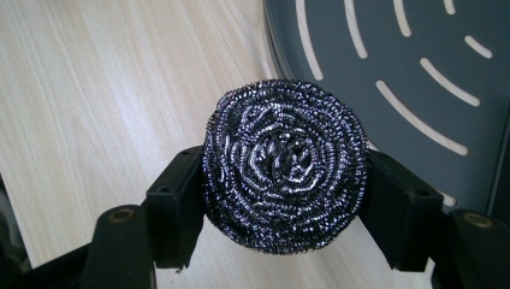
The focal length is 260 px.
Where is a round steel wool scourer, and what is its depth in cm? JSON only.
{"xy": [285, 149], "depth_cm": 6.7}
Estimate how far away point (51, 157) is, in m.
0.21
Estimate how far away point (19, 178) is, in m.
0.21
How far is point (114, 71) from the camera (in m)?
0.21
